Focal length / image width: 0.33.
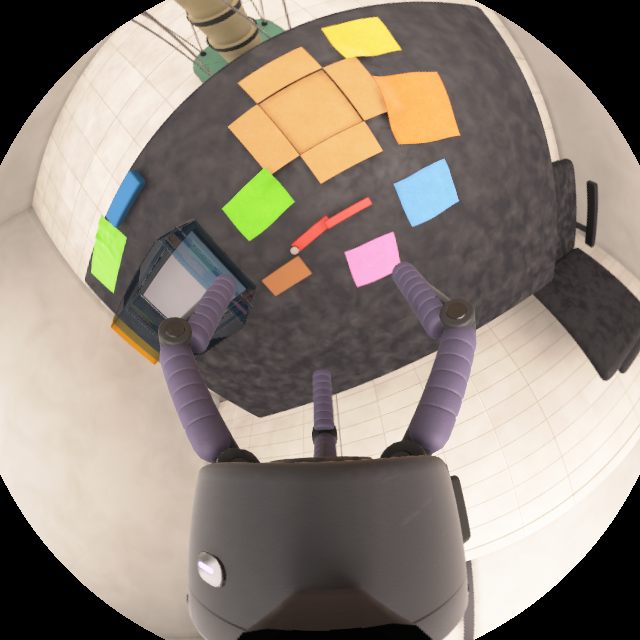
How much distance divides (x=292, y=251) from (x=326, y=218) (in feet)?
0.299

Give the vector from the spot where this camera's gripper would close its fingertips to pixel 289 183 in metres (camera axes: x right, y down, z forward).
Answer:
(-0.053, -0.243, 0.197)

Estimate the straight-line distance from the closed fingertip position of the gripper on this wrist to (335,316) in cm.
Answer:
39.9

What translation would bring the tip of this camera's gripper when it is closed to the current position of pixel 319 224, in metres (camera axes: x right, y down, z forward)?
(0.001, -0.177, 0.244)

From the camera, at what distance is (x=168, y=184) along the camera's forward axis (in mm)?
292

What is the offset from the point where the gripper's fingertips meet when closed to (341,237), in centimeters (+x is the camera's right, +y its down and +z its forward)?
(4.4, -16.1, 27.0)

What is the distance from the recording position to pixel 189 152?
26.1 centimetres

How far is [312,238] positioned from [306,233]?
0.051ft

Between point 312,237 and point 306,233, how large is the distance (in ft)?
0.046

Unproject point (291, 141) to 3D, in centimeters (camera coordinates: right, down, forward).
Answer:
(-4.8, -30.2, 27.2)

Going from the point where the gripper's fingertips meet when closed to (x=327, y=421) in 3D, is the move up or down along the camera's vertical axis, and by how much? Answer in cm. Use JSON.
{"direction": "down", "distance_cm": 6.8}

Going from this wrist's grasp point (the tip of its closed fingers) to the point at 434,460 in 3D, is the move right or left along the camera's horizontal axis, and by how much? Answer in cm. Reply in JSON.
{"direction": "right", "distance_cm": 2.9}

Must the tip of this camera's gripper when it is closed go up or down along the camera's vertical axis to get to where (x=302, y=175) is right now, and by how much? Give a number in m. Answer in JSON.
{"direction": "up", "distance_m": 0.254}

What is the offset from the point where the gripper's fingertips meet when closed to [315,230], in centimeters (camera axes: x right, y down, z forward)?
(-0.7, -16.8, 25.1)

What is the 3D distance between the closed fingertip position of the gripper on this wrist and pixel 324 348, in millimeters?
476

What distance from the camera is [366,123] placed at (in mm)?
254

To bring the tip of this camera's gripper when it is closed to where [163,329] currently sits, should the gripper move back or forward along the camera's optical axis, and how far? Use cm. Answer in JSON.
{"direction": "back", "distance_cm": 6.6}

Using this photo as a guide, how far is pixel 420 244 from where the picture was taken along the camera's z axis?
0.408 metres

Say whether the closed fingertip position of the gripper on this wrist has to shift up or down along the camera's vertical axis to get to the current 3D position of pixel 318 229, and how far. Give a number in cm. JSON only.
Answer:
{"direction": "up", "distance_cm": 16.9}

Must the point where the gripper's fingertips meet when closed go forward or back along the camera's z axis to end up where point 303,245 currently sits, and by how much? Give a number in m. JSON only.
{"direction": "forward", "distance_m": 0.270}
